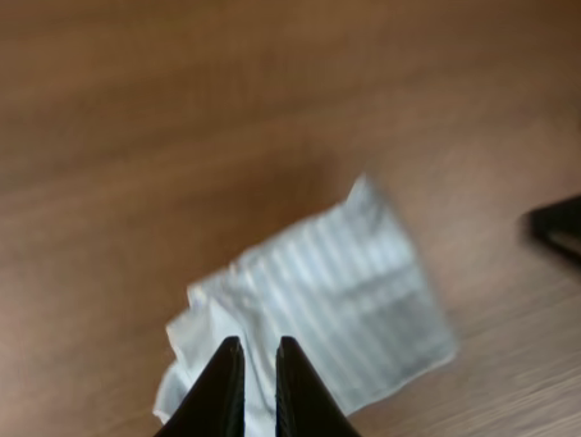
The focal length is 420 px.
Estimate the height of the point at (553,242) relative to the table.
around 8.9 cm
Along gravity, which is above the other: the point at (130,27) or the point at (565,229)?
the point at (565,229)
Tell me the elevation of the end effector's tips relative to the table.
around 15.0 cm
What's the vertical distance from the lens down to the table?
around 24.9 cm
